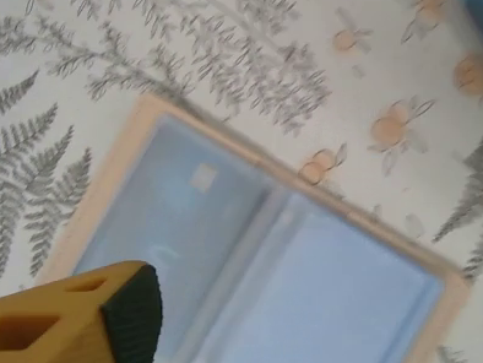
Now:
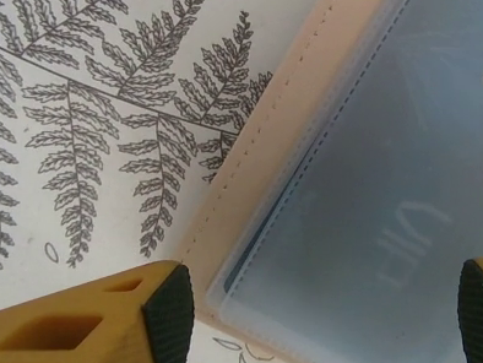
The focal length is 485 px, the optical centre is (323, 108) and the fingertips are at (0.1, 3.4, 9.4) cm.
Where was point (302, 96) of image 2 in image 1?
[105, 190]
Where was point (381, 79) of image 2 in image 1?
[140, 182]
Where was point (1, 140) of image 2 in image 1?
out of view
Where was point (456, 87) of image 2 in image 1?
[179, 185]
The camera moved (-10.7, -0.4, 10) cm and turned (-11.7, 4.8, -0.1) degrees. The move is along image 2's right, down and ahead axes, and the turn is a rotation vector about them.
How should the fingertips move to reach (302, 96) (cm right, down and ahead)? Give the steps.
Same point in image 1: (105, 190)
Lens distortion: small
Without the rotation = (105, 190) rotated by (11.7, -4.8, 0.1) degrees = (57, 91)
Shift in x = 57 - 302 = -245 px
Pixels from centre = 57 - 323 = -266 px
Depth = (focal length × move right - pixels from centre × move ahead) / shift = (485 × (-10.7) - (-266) × 10) / (-245) = (-5189.5 - (-2660)) / (-245) = -2529.5 / (-245) = 10.3 cm
Right of the camera = (x - centre x) × depth / focal length = (302 - 323) × 10.3 / 485 = -0.4 cm
Down from the camera = (y - centre y) × depth / focal length = (96 - 108) × 10.3 / 485 = -0.3 cm
Offset = (right, down, depth) - fingertips = (-0.4, -0.3, 10.3) - (0.1, 3.4, 9.4) = (-0.5, -3.7, 0.9) cm
If I closed now, would that point be between the fingertips? no
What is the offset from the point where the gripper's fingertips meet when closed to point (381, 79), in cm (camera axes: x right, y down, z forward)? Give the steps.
Same point in image 1: (140, 182)
Lens distortion: small
Without the rotation = (140, 182) rotated by (11.7, -4.8, 0.1) degrees = (94, 83)
Shift in x = 94 - 381 = -287 px
Pixels from centre = 94 - 323 = -229 px
Depth = (focal length × move right - pixels from centre × move ahead) / shift = (485 × (-10.7) - (-229) × 10) / (-287) = (-5189.5 - (-2290)) / (-287) = -2899.5 / (-287) = 10.1 cm
Right of the camera = (x - centre x) × depth / focal length = (381 - 323) × 10.1 / 485 = 1.2 cm
Down from the camera = (y - centre y) × depth / focal length = (79 - 108) × 10.1 / 485 = -0.6 cm
Offset = (right, down, depth) - fingertips = (1.2, -0.6, 10.1) - (0.1, 3.4, 9.4) = (1.1, -4.0, 0.7) cm
If I closed now, would that point be between the fingertips? no
